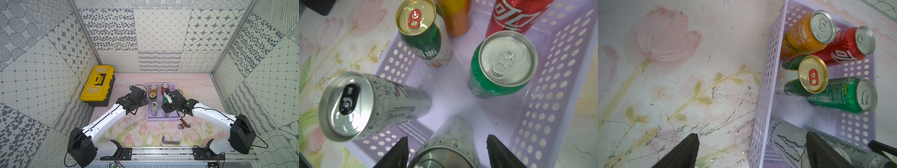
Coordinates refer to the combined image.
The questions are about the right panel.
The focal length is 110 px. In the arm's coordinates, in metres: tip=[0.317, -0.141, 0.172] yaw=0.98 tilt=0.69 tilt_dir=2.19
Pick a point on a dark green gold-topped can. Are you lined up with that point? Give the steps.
Dark green gold-topped can: at (813, 73)
Going straight down, the gripper lands at: (731, 113)
Offset right in the image ~ 0.108 m
Offset up in the image ~ 0.064 m
Image right, in the arm's axes = (cos(yaw), sin(yaw)) = (cos(0.98), sin(0.98)) = (0.557, 0.830)
Image up, in the arm's axes = (-sin(yaw), cos(yaw)) = (-0.830, 0.557)
Move = offset right * image right + offset up * image up = 0.108 * (0.557, 0.830) + 0.064 * (-0.830, 0.557) = (0.007, 0.125) m
Goal = tip + move = (0.317, -0.141) + (0.007, 0.125) = (0.324, -0.016) m
Length of the move = sqrt(0.007**2 + 0.125**2) = 0.125 m
Lined up (within 0.02 m)? 0.125 >= 0.02, so no
